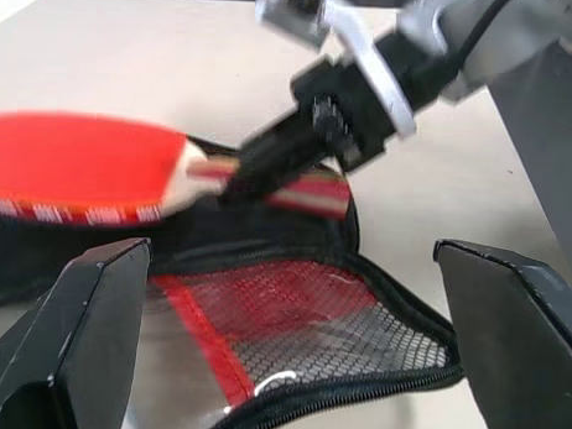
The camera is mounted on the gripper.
[INFO] nearer item, the surface at <412, 90> vs the surface at <290, 241>: the surface at <412, 90>
[INFO] the surface at <343, 231> depth from viewpoint: 12.5 in
[INFO] the surface at <196, 176> distance to camera: 12.2 in
[INFO] depth to the surface at <368, 72>: 9.8 in
[INFO] depth to the surface at <313, 14>: 10.2 in
[INFO] depth at the surface at <341, 9>: 9.9 in
